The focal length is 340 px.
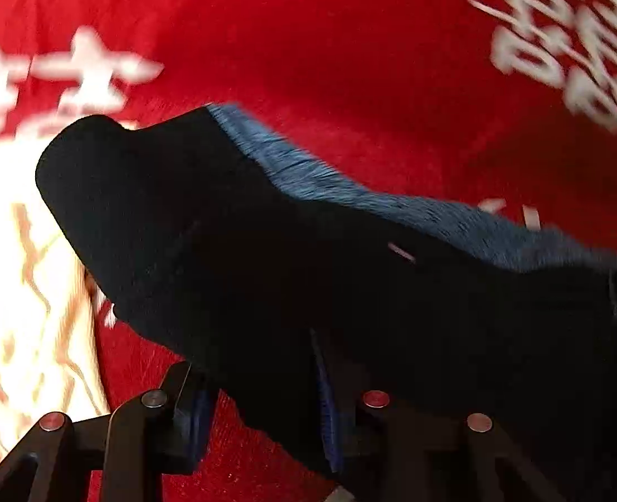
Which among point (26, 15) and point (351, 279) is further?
point (26, 15)

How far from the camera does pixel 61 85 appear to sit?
388mm

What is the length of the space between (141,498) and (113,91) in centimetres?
48.2

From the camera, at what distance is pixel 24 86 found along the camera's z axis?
15.48 inches

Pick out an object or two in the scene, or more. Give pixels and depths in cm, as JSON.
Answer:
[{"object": "red cloth", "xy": [319, 4], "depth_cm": 31.9}, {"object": "grey patterned waistband", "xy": [373, 198], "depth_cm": 25.1}]

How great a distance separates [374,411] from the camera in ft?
0.25

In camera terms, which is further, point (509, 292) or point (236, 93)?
point (236, 93)

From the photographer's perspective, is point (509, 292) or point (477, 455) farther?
point (509, 292)

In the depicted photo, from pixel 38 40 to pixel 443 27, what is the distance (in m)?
0.60

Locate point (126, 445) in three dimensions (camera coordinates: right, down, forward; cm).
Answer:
(-3.7, 4.2, 5.7)

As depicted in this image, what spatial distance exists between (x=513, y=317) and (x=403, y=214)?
0.369 feet

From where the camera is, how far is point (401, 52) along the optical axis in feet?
1.11

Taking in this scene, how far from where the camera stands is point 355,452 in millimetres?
68

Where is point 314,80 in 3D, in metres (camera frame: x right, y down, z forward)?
(0.012, -0.207, 0.386)

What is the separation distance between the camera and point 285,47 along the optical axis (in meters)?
0.37

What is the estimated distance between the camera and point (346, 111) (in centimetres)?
38.7

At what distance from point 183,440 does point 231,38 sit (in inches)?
17.12

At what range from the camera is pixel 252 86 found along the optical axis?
390 millimetres
